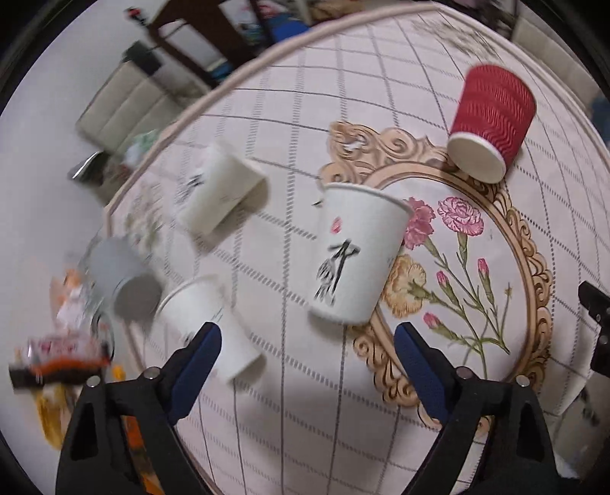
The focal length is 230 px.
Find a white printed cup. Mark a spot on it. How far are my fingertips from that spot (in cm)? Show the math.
Where the fingertips would meet: at (306, 318), depth ≈ 13.1 cm
White printed cup: at (339, 277), depth ≈ 15.3 cm
Forward = object depth − fingertip depth = 15.3 − 13.1 = 2.2 cm
Right of the fingertips ≈ 2.2 cm
Down from the fingertips ≈ -2.2 cm
Total distance = √(forward² + right² + down²) = √(2.2² + 2.2² + (-2.2)²) = 3.8 cm
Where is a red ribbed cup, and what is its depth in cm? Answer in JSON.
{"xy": [488, 141], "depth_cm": 11.2}
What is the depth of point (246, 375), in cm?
21.2
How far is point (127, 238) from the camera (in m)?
0.309
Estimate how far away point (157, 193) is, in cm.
29.7
